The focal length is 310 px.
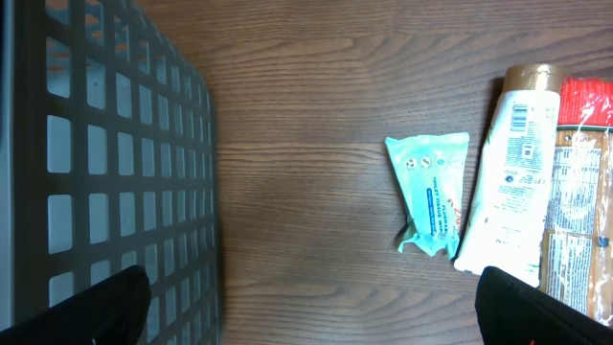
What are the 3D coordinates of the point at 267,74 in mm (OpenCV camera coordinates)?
(-48, -119, 373)

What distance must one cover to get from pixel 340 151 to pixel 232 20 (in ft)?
0.692

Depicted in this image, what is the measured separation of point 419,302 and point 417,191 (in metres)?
0.128

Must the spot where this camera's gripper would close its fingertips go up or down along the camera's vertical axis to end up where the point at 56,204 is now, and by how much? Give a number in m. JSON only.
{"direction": "up", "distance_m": 0.020}

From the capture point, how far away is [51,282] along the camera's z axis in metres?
0.132

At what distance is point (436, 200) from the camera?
30.6cm

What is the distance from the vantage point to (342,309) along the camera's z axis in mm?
352

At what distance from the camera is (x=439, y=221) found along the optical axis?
30.4 cm

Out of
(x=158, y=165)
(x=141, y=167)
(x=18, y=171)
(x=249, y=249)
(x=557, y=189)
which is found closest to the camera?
(x=18, y=171)

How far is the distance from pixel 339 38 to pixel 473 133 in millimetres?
184

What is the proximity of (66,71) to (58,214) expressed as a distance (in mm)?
67

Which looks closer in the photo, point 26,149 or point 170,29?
point 26,149

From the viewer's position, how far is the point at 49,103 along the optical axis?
0.135 metres

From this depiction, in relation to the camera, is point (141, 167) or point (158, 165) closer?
point (141, 167)

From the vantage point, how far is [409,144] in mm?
323

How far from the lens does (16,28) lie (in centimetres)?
12.2

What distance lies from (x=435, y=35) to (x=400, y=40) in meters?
0.038

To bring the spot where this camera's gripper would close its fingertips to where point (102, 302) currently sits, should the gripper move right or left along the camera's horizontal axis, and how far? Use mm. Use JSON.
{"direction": "left", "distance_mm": 46}

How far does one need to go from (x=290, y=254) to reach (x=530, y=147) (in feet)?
0.884

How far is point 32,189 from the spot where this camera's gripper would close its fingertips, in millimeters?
118

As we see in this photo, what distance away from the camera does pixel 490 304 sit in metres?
0.086

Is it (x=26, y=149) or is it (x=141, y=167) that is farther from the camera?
(x=141, y=167)

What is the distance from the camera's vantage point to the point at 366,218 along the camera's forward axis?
0.351 metres

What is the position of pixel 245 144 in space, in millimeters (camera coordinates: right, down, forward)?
(-75, -35, 374)

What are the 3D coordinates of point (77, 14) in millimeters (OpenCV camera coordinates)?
(-115, -79, 154)

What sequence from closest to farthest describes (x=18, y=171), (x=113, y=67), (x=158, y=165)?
(x=18, y=171) < (x=113, y=67) < (x=158, y=165)

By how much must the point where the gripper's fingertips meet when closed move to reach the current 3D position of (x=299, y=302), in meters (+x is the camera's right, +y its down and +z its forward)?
(-0.009, 0.116, 0.265)
